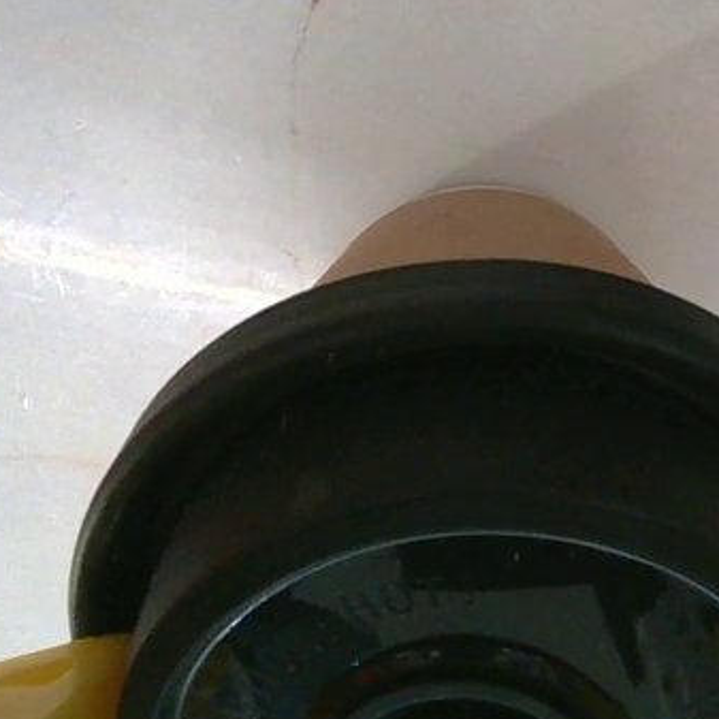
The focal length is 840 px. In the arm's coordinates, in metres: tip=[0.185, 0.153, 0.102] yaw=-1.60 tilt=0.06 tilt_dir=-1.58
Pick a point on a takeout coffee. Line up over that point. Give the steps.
Takeout coffee: at (483, 611)
Going straight down, the gripper lands at: (490, 675)
Gap right in the picture ≈ -0.002 m
Gap up in the picture ≈ 0.020 m
Picture right, in the arm's axes = (cos(yaw), sin(yaw)) = (cos(-1.60), sin(-1.60)) = (-0.029, -1.000)
Picture up, in the arm's axes = (-sin(yaw), cos(yaw)) = (1.000, -0.029)
Move = gap right × picture right + gap up × picture up = -0.002 × (-0.029, -1.000) + 0.020 × (1.000, -0.029) = (0.020, 0.001) m
Target = tip + move = (0.185, 0.153) + (0.020, 0.001) = (0.205, 0.154) m
Length of the move = √(0.020² + 0.001²) = 0.02002 m
Lined up before the move (within 0.02 m)? 0.02002 ≥ 0.02, so no
